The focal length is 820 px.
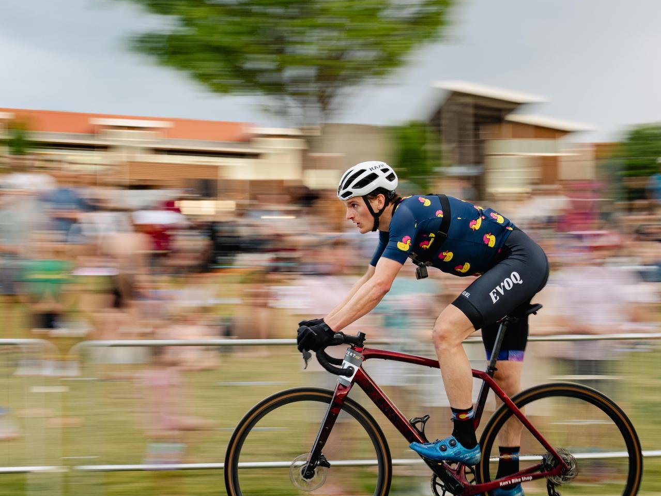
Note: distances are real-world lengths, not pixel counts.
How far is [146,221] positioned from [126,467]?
428 cm

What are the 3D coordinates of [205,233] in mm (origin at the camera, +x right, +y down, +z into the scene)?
(-1661, -200, 10806)

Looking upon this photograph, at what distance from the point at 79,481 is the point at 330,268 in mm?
2695

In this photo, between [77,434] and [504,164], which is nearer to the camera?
[77,434]

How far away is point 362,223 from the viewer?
4255 millimetres

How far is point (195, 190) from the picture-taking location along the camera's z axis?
14838 mm

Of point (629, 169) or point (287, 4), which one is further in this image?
point (629, 169)

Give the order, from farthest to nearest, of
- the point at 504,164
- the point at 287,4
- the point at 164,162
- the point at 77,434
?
the point at 164,162, the point at 504,164, the point at 287,4, the point at 77,434

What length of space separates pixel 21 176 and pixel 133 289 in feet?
5.84

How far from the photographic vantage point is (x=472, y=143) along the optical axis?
33006 mm

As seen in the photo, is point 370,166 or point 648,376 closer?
point 370,166

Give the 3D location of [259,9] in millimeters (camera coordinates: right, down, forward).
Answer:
(-1660, -5555, 19170)

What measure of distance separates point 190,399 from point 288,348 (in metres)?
0.72

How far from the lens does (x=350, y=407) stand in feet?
13.7

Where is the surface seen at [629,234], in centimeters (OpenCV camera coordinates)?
(420, -18, 1183)

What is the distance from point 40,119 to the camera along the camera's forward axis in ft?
186

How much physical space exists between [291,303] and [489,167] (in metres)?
20.7

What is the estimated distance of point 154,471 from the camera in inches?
207

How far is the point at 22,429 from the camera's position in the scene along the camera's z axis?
16.3 ft

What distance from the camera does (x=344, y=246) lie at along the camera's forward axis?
697cm

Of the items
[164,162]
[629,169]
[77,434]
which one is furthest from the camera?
[629,169]

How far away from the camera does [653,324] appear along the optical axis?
7649 millimetres

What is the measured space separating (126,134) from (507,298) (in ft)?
151
